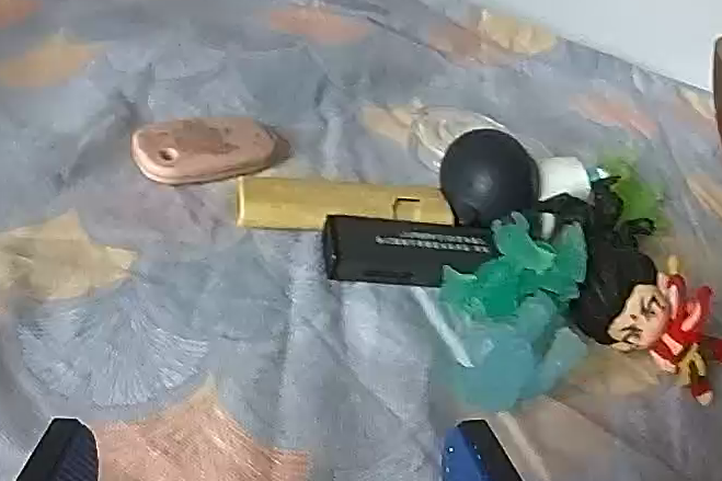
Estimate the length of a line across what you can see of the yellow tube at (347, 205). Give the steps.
True span ≈ 7.9 cm
Edges: (234, 201), (447, 209)
Span in pixels = √((447 − 234)² + (209 − 201)²) = 213 px
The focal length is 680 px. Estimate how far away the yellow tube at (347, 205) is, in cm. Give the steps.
Distance from the camera = focal length × true span / span in pixels = 680 × 7.9 / 213 = 25.2 cm
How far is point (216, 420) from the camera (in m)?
0.18
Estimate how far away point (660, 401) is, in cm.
19.6
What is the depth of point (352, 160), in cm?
28.3
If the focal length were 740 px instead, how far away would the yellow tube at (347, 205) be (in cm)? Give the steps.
Distance from the camera = focal length × true span / span in pixels = 740 × 7.9 / 213 = 27.4 cm
